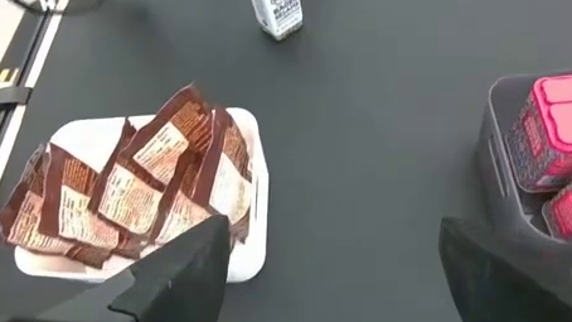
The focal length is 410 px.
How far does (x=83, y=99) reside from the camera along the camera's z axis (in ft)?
1.652

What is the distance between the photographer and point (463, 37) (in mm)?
451

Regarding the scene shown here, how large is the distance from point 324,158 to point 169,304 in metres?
0.349

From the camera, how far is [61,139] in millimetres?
367

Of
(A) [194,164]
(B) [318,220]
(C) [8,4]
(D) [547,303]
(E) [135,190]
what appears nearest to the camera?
(D) [547,303]

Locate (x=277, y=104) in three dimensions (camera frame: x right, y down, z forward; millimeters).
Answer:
(-9, -62, 451)

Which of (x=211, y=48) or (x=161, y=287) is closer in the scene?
(x=161, y=287)

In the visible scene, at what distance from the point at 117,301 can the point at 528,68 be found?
1.536 feet

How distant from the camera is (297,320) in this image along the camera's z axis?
1.134ft

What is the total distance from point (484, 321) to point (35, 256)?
0.339 meters

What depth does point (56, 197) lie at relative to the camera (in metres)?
0.303

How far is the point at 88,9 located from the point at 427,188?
1.698 feet

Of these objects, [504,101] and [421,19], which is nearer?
[504,101]

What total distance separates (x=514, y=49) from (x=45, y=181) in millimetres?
463

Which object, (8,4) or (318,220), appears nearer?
(318,220)

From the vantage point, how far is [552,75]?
1.041 ft

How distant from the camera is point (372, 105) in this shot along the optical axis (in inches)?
16.97

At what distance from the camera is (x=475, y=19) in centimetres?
45.9

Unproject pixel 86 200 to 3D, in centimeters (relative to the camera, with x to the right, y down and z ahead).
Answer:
(-16.0, 3.2, 33.0)

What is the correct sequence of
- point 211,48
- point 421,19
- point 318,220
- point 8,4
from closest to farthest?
point 318,220 → point 421,19 → point 211,48 → point 8,4

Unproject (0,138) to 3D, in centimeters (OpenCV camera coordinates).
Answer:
(-34.4, -2.7, 49.8)

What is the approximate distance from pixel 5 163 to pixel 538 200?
22.31 inches

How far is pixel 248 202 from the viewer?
32.9 cm
